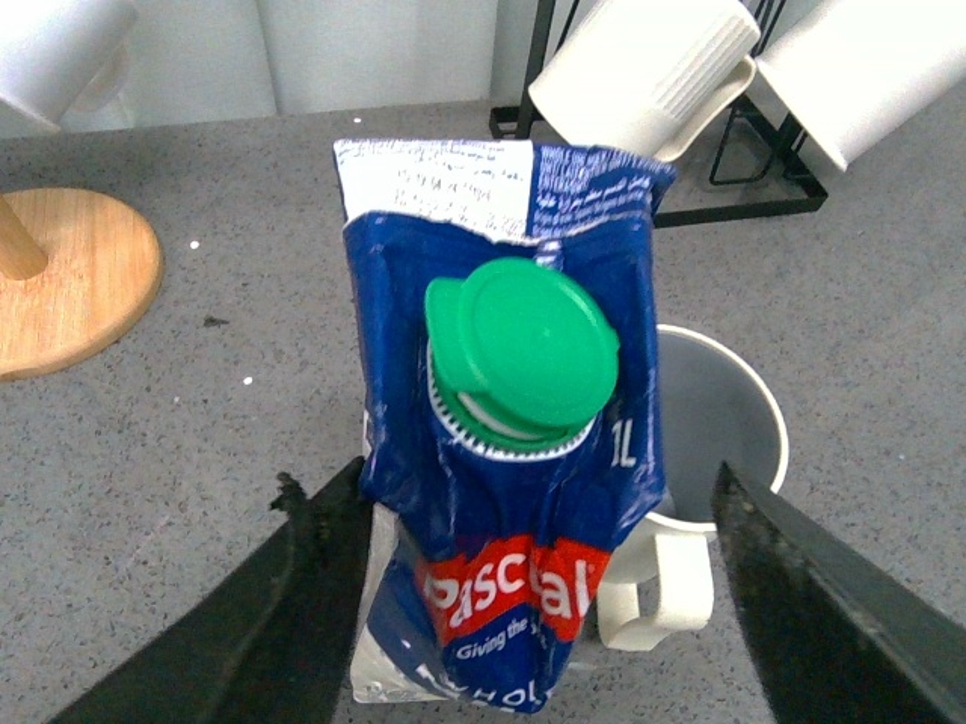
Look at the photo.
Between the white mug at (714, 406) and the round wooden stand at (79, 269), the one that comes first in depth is the white mug.
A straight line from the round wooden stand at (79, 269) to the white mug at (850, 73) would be 439 mm long.
